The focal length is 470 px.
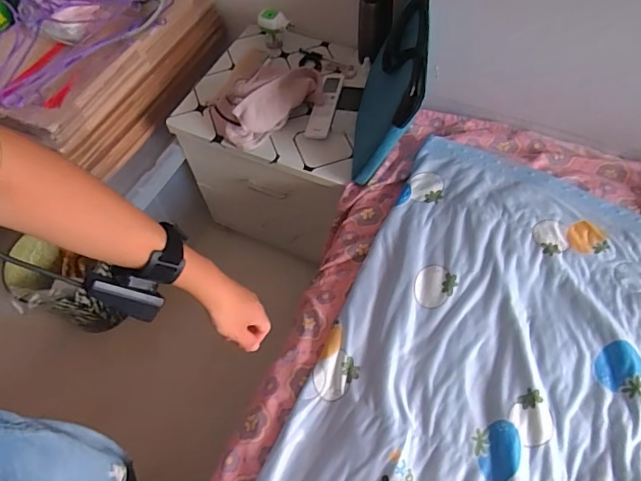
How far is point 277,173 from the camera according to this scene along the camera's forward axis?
39.04 inches

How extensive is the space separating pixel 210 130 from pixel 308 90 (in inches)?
8.96

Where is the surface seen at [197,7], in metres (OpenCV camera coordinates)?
(-0.299, -0.568, 1.141)

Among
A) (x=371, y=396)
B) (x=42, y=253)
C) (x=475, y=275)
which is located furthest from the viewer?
(x=42, y=253)

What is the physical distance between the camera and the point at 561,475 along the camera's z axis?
609 millimetres

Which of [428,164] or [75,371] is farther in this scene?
[75,371]

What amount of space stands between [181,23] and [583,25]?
0.870m

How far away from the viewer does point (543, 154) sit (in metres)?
0.868

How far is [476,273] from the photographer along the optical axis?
74.6 cm

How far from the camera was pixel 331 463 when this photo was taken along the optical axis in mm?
633

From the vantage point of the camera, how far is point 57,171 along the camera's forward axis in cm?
34.7

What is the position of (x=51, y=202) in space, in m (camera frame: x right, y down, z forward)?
(-0.196, -0.028, 0.342)

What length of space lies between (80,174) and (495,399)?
59.3 cm

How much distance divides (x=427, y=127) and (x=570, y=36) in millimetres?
316

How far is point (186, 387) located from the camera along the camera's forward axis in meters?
1.475

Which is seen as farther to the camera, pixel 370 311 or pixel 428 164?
pixel 428 164

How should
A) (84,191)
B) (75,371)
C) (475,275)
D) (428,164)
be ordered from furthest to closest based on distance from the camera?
(75,371) > (428,164) > (475,275) > (84,191)

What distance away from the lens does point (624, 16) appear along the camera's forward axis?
0.846m

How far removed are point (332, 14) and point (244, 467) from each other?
4.398 ft

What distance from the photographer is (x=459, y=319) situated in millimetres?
717

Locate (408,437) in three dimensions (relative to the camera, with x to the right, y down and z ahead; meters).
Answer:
(0.122, 0.271, 0.638)

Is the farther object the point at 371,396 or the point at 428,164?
the point at 428,164

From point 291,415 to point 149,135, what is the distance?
77.1cm
